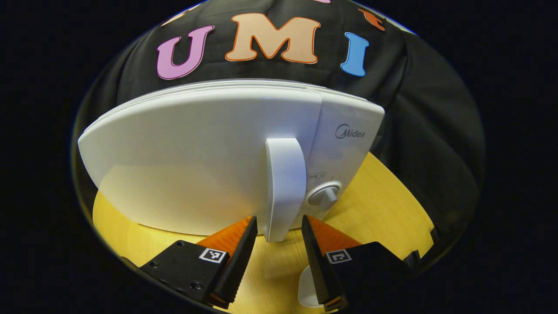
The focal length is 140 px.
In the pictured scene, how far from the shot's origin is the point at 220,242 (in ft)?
0.27

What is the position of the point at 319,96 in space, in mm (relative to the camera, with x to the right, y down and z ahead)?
(25, -45, 75)

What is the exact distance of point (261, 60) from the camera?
1.266 feet

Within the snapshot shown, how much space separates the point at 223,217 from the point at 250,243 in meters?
0.05

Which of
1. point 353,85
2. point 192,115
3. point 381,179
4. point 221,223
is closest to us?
point 192,115

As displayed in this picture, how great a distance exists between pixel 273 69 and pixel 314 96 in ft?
1.59

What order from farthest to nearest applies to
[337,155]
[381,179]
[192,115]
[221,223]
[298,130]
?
[381,179] > [221,223] > [337,155] > [298,130] > [192,115]

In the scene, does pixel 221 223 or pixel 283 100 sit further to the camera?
pixel 221 223

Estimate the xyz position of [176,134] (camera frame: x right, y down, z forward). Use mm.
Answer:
(-64, -18, 69)

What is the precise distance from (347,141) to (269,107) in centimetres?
6.9

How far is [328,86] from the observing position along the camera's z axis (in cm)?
48.0

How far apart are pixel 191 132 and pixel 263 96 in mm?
50

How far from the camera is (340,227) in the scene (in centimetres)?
22.7

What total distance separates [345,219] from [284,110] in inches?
10.90

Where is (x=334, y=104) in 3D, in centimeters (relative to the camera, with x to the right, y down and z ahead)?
(3.6, -4.1, 7.8)

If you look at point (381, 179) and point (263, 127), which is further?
point (381, 179)

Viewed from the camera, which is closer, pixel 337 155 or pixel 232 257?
pixel 232 257

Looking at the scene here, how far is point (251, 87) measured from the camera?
6.8 centimetres

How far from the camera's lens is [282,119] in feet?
0.26

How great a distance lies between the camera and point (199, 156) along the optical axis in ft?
0.27

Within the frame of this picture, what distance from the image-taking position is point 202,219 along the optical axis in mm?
137

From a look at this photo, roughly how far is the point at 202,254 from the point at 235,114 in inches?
3.82

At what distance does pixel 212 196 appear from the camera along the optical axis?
11.1 cm
